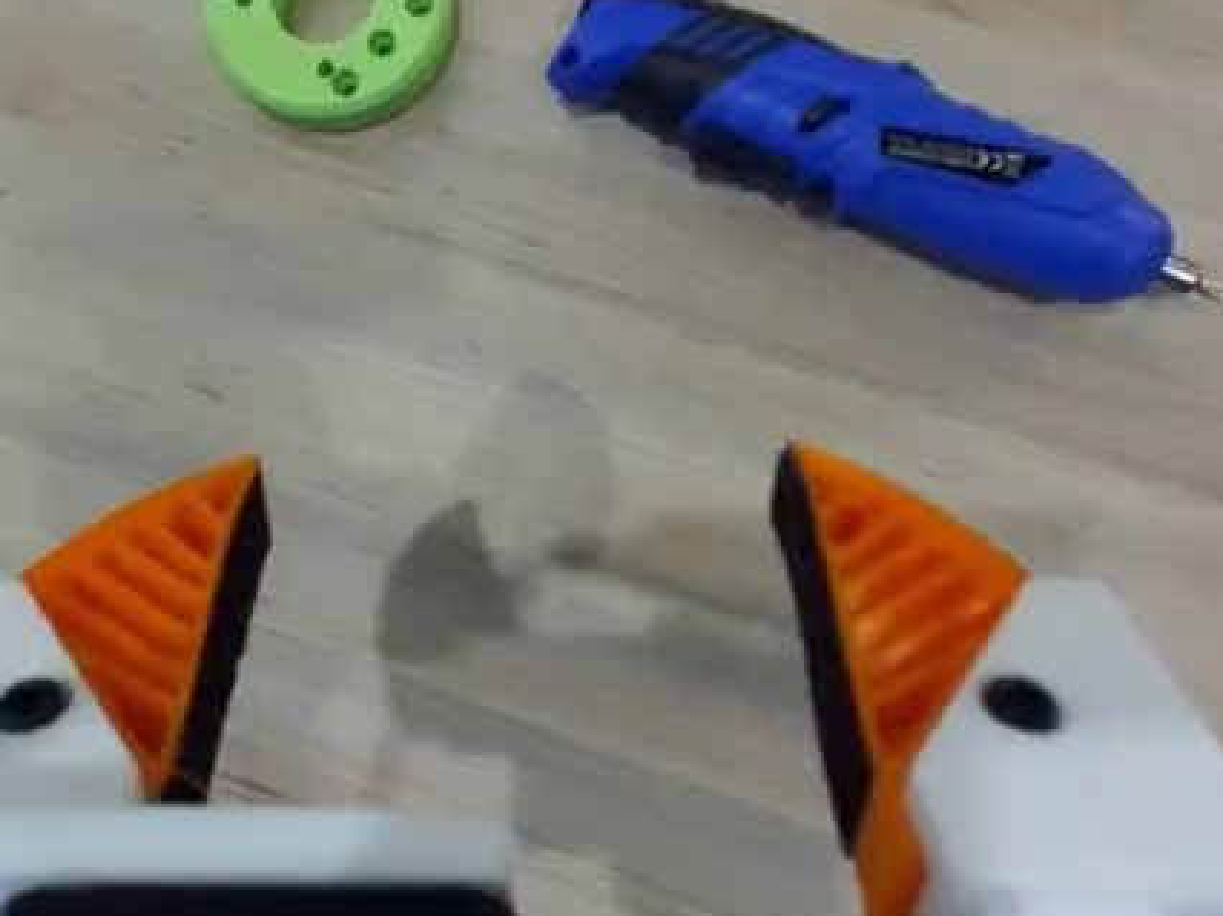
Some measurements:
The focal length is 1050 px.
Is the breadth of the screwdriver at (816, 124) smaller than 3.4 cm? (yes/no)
no
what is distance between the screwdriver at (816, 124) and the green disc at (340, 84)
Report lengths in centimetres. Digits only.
16
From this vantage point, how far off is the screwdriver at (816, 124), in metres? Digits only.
0.33
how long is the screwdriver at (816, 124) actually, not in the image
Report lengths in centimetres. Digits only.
23
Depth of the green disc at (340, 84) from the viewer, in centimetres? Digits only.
37
